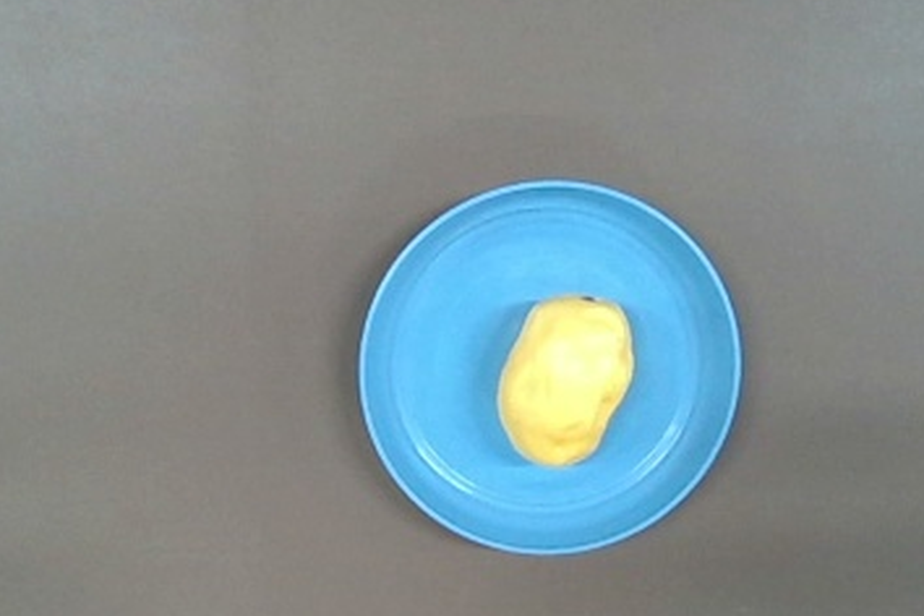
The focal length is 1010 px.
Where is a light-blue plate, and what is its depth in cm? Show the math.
Pixel: (515, 246)
Opposite edges: (361, 366), (739, 366)
Span in pixels = 739 - 361 = 378 px
Real span ≈ 19.9 cm
Depth = focal length × real span / span in pixels = 1010 × 19.9 / 378 = 53.2 cm
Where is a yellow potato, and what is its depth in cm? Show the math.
Pixel: (567, 374)
Opposite edges: (528, 459), (602, 300)
Span in pixels = √((602 - 528)² + (459 - 300)²) = 175 px
Real span ≈ 8.8 cm
Depth = focal length × real span / span in pixels = 1010 × 8.8 / 175 = 50.8 cm
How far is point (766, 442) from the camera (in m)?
0.550
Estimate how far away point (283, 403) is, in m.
0.555
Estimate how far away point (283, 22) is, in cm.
52.0
